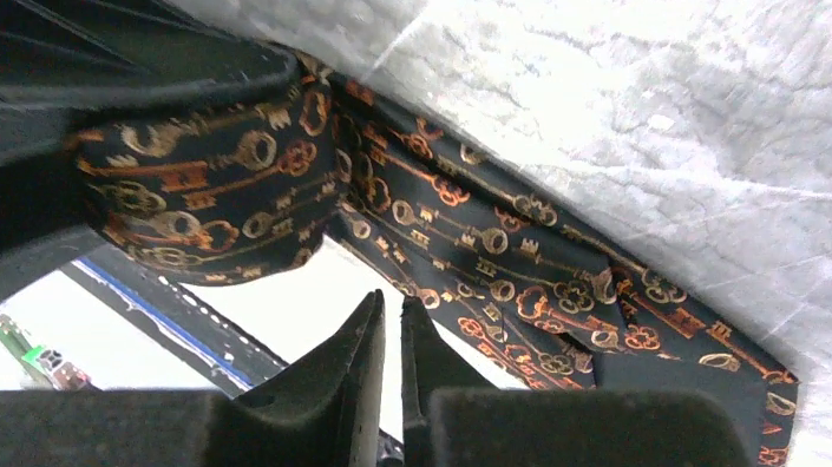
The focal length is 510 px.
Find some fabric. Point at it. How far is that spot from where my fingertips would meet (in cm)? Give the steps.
Where the fingertips would meet: at (391, 305), depth ≈ 14.9 cm
Fabric: at (223, 184), depth ≈ 12.0 cm
Forward = object depth − fingertip depth = 12.0 − 14.9 = -2.9 cm
Right of the fingertips ≈ -3.8 cm
Down from the fingertips ≈ -3.2 cm
Distance = √(forward² + right² + down²) = √((-2.9)² + (-3.8)² + (-3.2)²) = 5.8 cm
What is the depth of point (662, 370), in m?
0.15
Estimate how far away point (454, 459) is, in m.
0.03
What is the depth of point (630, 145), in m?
0.12
